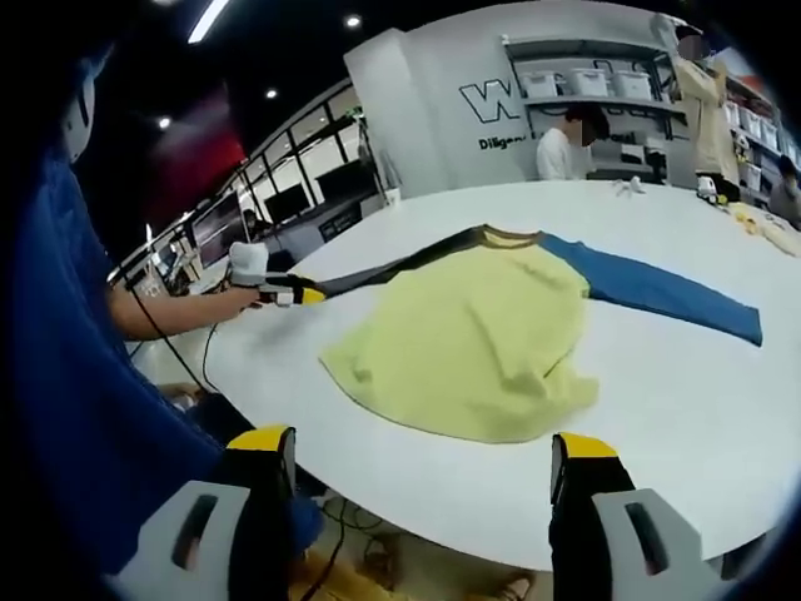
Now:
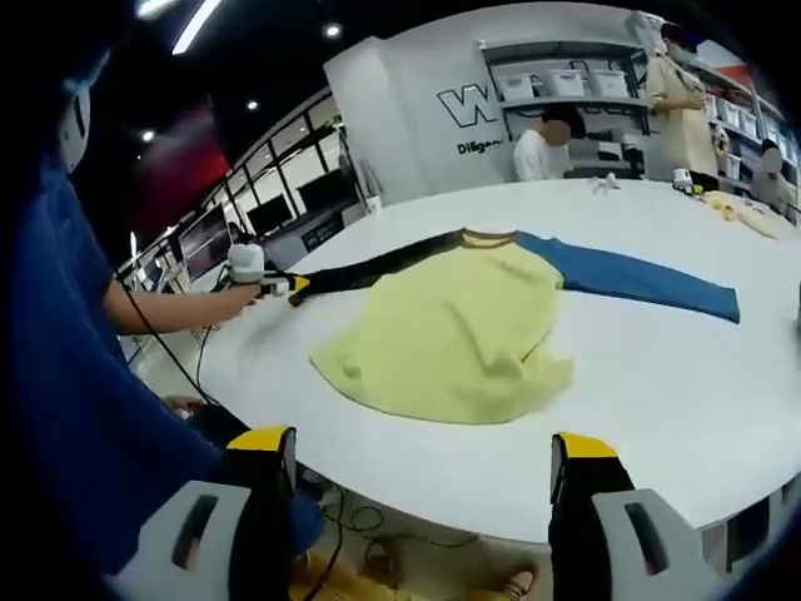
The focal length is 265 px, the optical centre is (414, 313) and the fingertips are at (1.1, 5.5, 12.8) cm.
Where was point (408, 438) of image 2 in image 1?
[418, 452]
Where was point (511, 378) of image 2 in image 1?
[534, 397]
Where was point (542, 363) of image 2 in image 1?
[566, 380]
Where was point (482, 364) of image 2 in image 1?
[502, 377]
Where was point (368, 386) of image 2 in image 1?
[378, 391]
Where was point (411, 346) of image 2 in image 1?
[426, 351]
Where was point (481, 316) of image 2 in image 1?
[501, 322]
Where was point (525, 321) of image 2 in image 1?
[548, 330]
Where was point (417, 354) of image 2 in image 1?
[432, 361]
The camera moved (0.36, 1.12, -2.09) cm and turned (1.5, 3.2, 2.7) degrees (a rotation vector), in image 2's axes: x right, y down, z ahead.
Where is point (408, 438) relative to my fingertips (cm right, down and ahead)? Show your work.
Match in image 1: (418, 452)
Lens distortion: too large to triangulate
Estimated depth ≈ 23.2 cm
Right of the camera ≈ -0.5 cm
Down from the camera ≈ 11.9 cm
From the fingertips = (right, down, depth) - fingertips = (-0.5, 11.9, 23.2) - (1.1, 5.5, 12.8) = (-1.6, 6.4, 10.4) cm
Between the fingers? no
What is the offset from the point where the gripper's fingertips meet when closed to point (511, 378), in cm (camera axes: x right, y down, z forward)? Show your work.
Match in image 1: (534, 397)
Lens distortion: too large to triangulate
Estimated depth ≈ 22.9 cm
Right of the camera ≈ 9.1 cm
Down from the camera ≈ 6.0 cm
From the fingertips = (right, down, depth) - fingertips = (9.1, 6.0, 22.9) - (1.1, 5.5, 12.8) = (8.0, 0.5, 10.1) cm
Between the fingers? no
